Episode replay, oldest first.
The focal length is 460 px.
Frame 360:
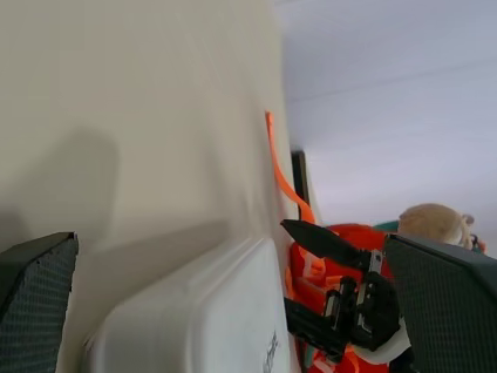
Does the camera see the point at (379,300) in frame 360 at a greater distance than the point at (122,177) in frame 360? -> yes
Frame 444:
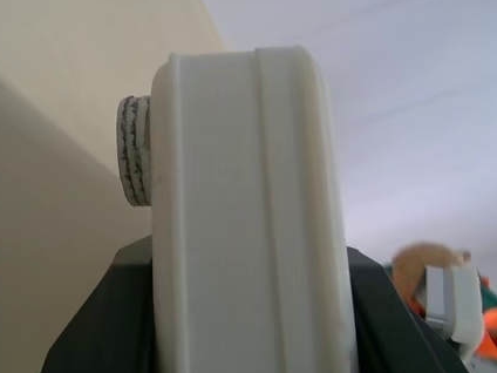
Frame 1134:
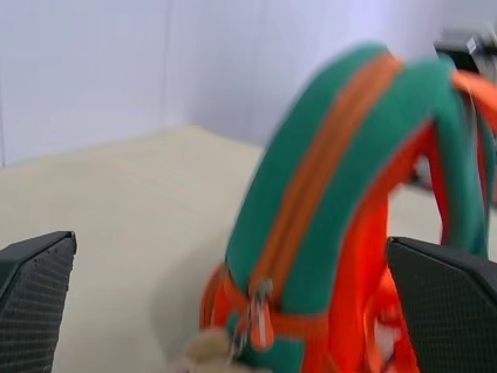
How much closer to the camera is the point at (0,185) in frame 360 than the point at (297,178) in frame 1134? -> 4.5 in
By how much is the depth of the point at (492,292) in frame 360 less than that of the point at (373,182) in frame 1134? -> 5.2 in
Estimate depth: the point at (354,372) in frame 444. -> about 2.4 in
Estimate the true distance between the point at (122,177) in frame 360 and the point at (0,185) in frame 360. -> about 2.0 in
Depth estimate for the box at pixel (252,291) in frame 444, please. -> about 2.5 in
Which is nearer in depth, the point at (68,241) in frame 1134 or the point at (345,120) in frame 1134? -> the point at (68,241) in frame 1134
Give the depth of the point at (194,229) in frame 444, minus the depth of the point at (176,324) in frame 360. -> -1.4 in
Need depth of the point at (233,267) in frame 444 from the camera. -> about 2.5 in
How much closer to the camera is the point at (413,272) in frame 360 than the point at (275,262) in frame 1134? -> 4.6 in
